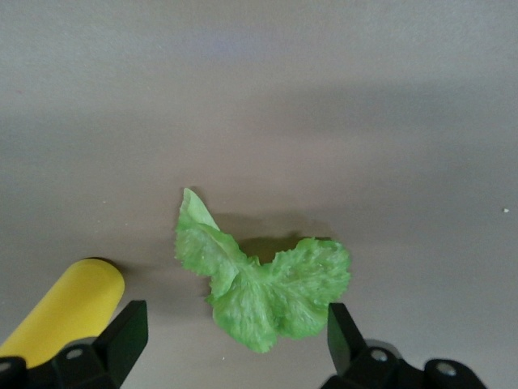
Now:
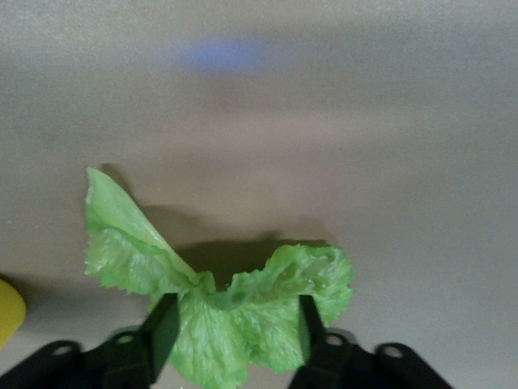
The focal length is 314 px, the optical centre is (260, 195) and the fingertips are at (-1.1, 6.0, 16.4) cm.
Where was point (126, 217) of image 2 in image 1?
[204, 220]
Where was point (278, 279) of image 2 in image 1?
[299, 264]
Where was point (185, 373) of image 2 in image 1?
[234, 332]
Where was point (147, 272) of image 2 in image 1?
[213, 258]
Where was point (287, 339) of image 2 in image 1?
[305, 309]
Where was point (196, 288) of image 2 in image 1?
[244, 270]
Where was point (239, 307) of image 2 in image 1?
[272, 285]
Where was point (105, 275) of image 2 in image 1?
[186, 260]
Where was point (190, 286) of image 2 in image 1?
[240, 269]
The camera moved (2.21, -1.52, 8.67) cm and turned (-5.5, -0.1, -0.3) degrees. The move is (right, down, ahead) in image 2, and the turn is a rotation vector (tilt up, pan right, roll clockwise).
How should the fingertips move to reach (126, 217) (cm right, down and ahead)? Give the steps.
Same point in image 1: (204, 220)
Lens distortion: small
Without the rotation = (204, 220) rotated by (5.5, 0.1, 0.3) degrees = (205, 190)
Disparity in x = 205 - 126 = 79 px
Pixels from centre = 205 - 260 = -55 px
Depth = (focal length * move right - pixels from centre * move ahead) / disparity = (314 * 2.21 - (-55) * 8.67) / 79 = (693.94 - (-476.85)) / 79 = 1170.79 / 79 = 14.8 cm
Right of the camera = (x - centre x) * depth / focal length = (126 - 260) * 14.8 / 314 = -6.3 cm
Down from the camera = (y - centre y) * depth / focal length = (217 - 195) * 14.8 / 314 = 1.0 cm
From the fingertips = (right, down, depth) - fingertips = (-6.3, 1.0, 14.8) - (-1.1, 6.0, 16.4) = (-5.2, -5.0, -1.6) cm
Would closing now pinch that exact spot? no
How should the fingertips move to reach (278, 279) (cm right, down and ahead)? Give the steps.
Same point in image 1: (299, 264)
Lens distortion: small
Without the rotation = (299, 264) rotated by (5.5, 0.1, 0.3) degrees = (299, 233)
Disparity in y = 233 - 279 = -46 px
Pixels from centre = 233 - 195 = 38 px
Depth = (focal length * move down - pixels from centre * move ahead) / disparity = (314 * (-1.52) - 38 * 8.67) / (-46) = (-477.28 - 329.46) / (-46) = -806.74 / (-46) = 17.5 cm
Right of the camera = (x - centre x) * depth / focal length = (278 - 260) * 17.5 / 314 = 1.0 cm
Down from the camera = (y - centre y) * depth / focal length = (279 - 195) * 17.5 / 314 = 4.7 cm
From the fingertips = (right, down, depth) - fingertips = (1.0, 4.7, 17.5) - (-1.1, 6.0, 16.4) = (2.1, -1.3, 1.1) cm
Would closing now pinch that exact spot? maybe
